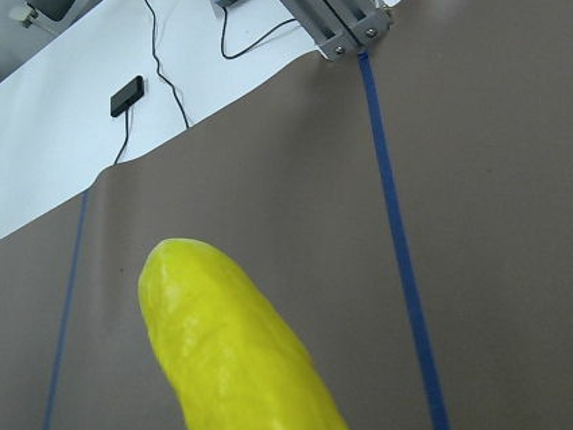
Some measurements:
> The spot at pixel (35, 303) further away than the spot at pixel (322, 100)? Return a boolean.
True
> What is the direct line distance between the spot at pixel (399, 170) and the spot at pixel (542, 20)?
15.1 centimeters
> the camera and the spot at pixel (239, 127) more than 31 centimeters apart? Return a boolean.
True
> The spot at pixel (304, 104) or the spot at pixel (399, 170), which one's closer?
The spot at pixel (399, 170)
> The spot at pixel (542, 20) is how far from the camera?
47.1 centimeters
> Along the viewing direction, how far away is the spot at pixel (388, 72)?
54.2 centimeters
